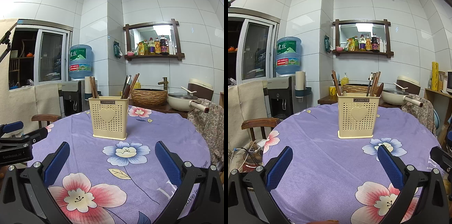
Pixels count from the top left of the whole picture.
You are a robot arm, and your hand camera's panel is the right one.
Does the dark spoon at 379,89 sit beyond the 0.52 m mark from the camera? no
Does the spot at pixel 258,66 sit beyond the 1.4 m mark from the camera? no
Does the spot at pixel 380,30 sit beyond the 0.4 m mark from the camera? yes
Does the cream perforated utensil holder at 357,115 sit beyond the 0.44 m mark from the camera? no
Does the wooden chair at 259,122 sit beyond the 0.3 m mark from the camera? yes
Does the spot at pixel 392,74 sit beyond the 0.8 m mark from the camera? yes
